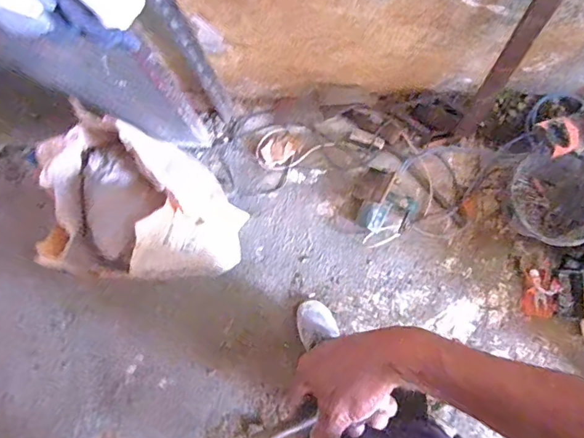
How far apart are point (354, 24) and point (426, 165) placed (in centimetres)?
52.9

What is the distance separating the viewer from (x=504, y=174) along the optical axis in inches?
53.39

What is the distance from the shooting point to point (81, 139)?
0.878 m

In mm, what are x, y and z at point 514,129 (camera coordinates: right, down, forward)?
(723, -291, 1395)

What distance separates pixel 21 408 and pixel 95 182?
865mm

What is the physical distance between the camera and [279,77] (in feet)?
4.535

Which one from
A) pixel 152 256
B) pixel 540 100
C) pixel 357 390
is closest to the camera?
pixel 357 390

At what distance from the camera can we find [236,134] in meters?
1.493

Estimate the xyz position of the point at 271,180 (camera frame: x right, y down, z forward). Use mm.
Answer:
(-64, -124, 1438)

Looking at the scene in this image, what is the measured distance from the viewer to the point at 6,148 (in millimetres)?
1489

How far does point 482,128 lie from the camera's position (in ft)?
4.545

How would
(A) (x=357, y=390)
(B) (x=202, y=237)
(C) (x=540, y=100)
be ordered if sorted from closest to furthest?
(A) (x=357, y=390), (B) (x=202, y=237), (C) (x=540, y=100)

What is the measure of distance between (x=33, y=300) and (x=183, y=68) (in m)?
0.856

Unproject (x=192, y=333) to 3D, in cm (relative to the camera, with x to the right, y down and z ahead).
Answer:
(-30.0, 34.9, 141.9)

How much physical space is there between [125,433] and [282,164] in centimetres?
91.3

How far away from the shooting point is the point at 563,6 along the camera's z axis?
939 mm

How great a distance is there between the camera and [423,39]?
3.653ft

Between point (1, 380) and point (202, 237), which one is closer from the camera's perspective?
point (202, 237)

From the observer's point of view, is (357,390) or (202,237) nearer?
(357,390)

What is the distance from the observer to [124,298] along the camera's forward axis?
143.3 centimetres

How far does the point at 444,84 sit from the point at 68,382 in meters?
1.436

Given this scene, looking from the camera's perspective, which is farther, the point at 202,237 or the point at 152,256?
the point at 202,237

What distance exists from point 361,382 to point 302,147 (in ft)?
3.691
